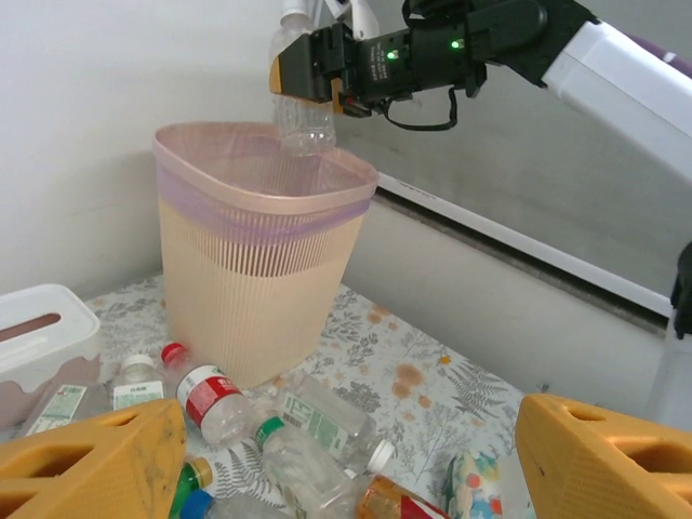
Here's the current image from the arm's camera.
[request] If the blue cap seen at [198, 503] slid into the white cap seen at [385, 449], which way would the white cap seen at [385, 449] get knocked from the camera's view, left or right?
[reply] Right.
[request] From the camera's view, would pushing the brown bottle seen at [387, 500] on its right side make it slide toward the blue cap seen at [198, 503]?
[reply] Yes.
